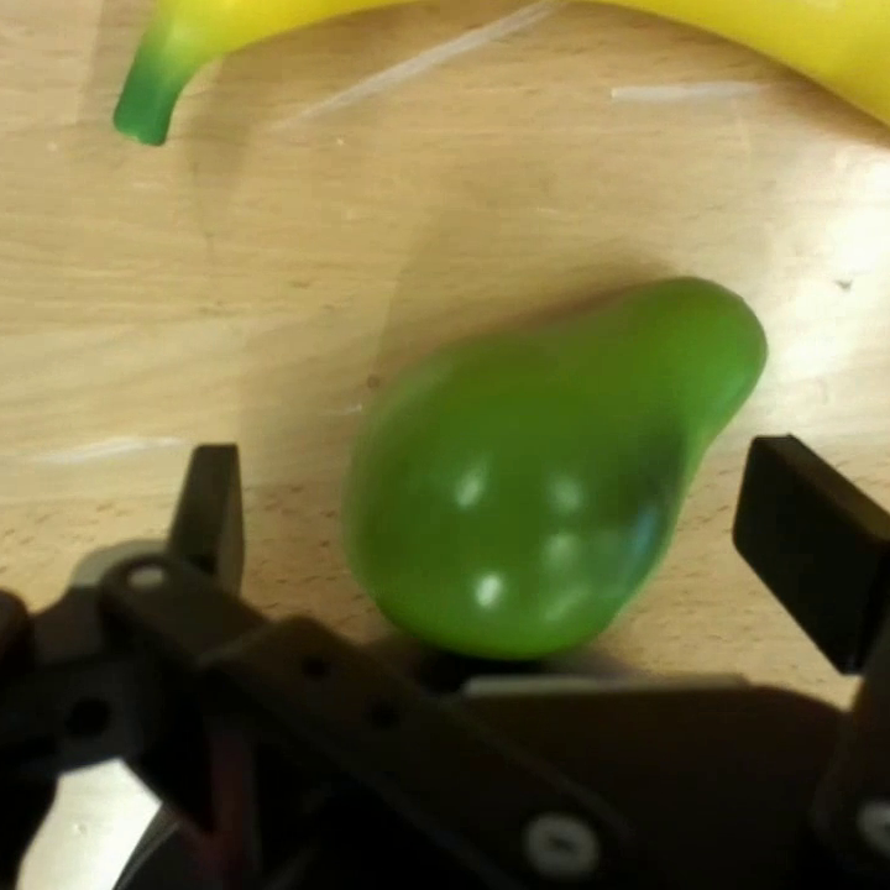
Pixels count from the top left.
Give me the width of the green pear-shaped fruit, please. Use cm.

The green pear-shaped fruit: about 6.0 cm.

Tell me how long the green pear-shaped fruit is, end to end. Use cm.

I'd say 8.4 cm.

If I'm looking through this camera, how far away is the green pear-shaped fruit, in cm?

16.5 cm, roughly.

